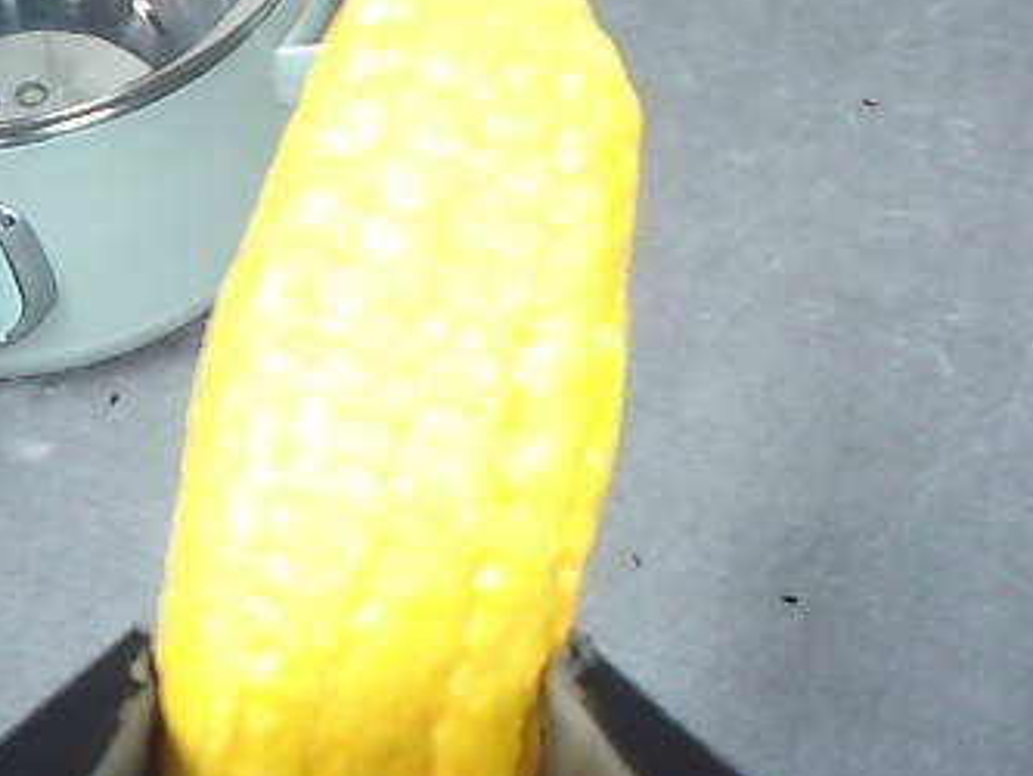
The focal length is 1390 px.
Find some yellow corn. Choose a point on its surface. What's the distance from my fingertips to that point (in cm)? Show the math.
Where the fingertips would meet: at (362, 662), depth ≈ 13.4 cm
Yellow corn: at (404, 426), depth ≈ 10.9 cm
Forward = object depth - fingertip depth = 10.9 - 13.4 = -2.5 cm
Right of the fingertips ≈ 0.3 cm
Down from the fingertips ≈ -2.3 cm
Total distance = √(forward² + right² + down²) = √((-2.5)² + 0.3² + (-2.3)²) = 3.4 cm
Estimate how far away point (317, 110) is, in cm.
11.6
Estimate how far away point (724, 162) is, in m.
0.583
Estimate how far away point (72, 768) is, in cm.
10.0
